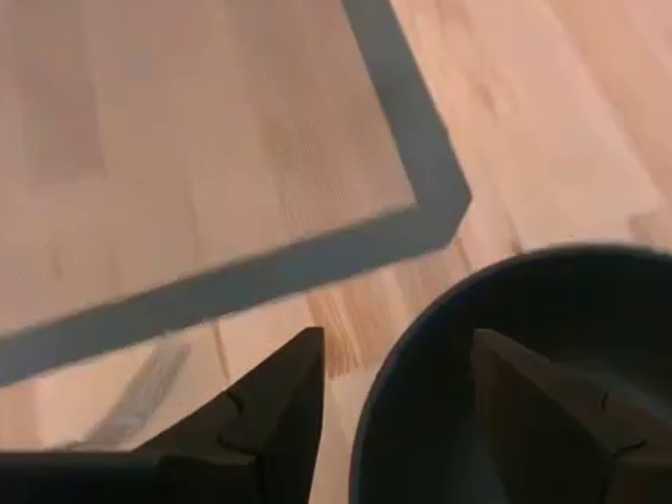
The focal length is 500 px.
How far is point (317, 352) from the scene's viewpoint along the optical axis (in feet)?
0.301

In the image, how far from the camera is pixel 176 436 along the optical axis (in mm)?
61

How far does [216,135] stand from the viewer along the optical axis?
279 millimetres

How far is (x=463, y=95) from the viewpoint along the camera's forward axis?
0.871 ft

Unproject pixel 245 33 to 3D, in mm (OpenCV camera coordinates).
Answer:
(-53, -130, 301)

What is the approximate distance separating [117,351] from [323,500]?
120 millimetres

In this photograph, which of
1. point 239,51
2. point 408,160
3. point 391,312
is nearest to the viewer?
point 391,312

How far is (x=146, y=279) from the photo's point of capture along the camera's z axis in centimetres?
25.5

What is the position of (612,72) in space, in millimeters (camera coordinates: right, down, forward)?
(144, -94, 258)

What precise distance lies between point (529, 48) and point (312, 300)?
179 millimetres

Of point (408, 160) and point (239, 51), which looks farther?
point (239, 51)

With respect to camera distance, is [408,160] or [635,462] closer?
[635,462]

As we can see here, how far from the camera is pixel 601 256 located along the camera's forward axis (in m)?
0.158

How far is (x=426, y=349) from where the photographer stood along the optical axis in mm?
160

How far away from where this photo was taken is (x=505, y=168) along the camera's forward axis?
0.812ft

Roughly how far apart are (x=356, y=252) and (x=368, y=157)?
0.171ft

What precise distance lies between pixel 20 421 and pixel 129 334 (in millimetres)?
63

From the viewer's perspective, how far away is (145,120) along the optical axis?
29.0cm

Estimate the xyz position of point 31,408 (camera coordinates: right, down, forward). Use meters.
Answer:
(-0.144, 0.074, 0.240)

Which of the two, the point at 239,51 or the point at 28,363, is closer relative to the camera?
the point at 28,363

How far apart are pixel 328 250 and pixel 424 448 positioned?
0.351 feet

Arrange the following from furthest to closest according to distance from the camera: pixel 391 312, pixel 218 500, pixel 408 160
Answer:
pixel 408 160 → pixel 391 312 → pixel 218 500

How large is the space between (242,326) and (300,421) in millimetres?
166
